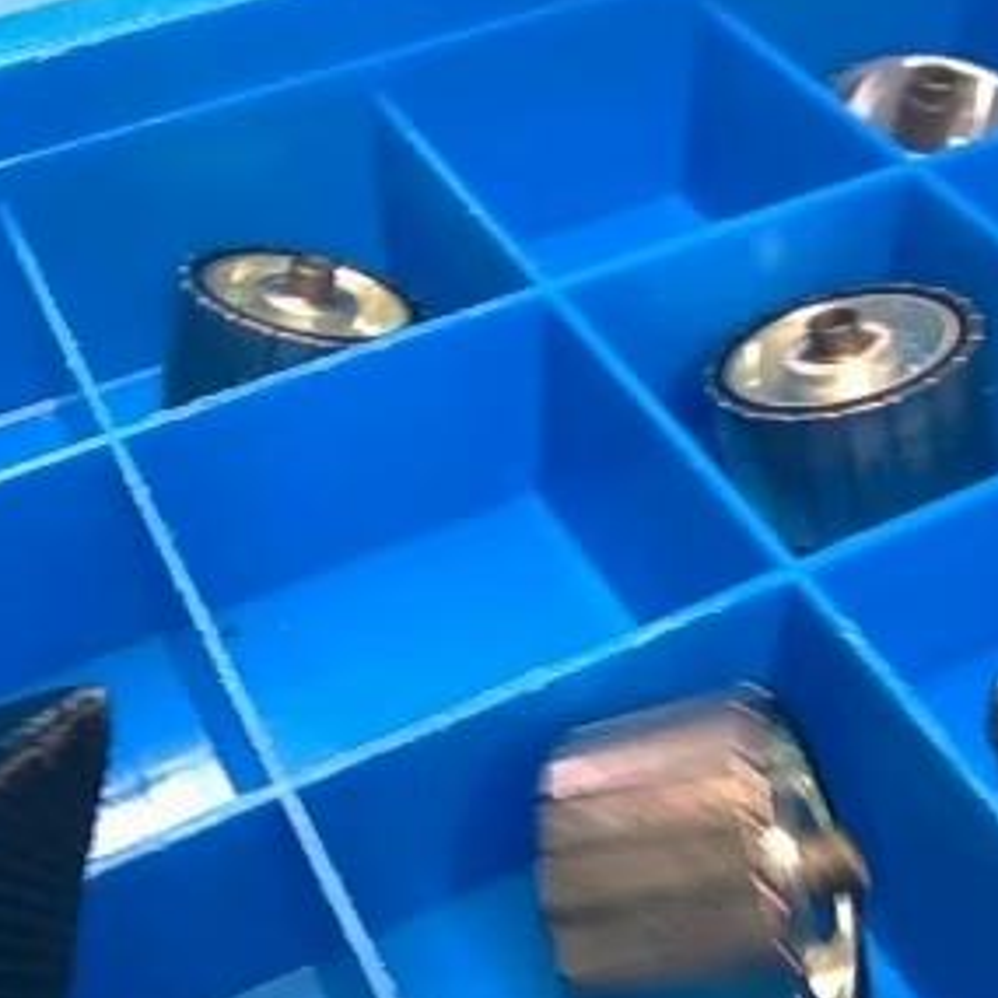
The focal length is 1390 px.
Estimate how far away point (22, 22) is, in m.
0.168
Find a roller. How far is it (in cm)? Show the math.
Pixel: (698, 891)
Opposite edges: (547, 932), (862, 862)
Apparent size = √((862 - 547)² + (932 - 862)²) = 323 px
Physical size ≈ 3.0 cm
Distance = focal length · physical size / apparent size = 1390 · 3.0 / 323 = 12.9 cm
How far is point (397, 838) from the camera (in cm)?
13.7
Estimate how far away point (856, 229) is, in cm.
17.6
